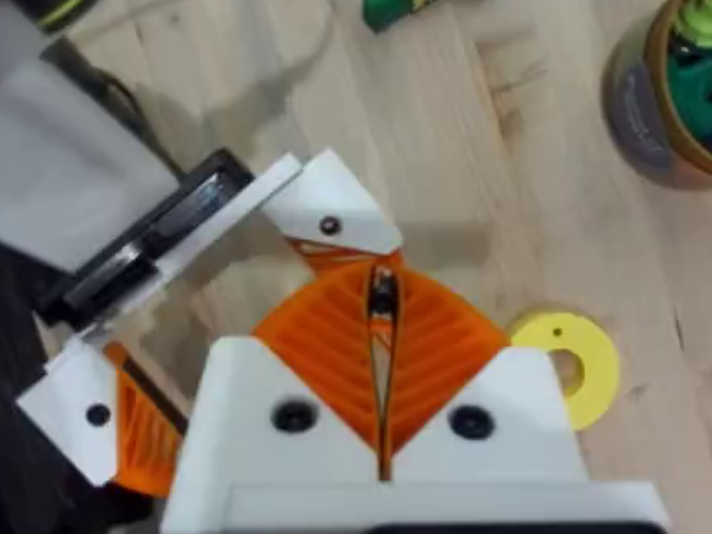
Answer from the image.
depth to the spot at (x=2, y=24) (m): 0.151
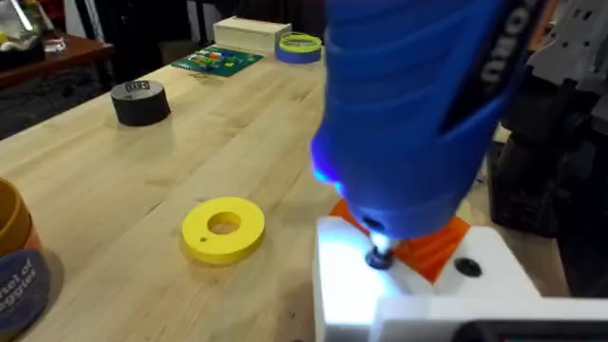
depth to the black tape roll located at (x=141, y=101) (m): 0.568
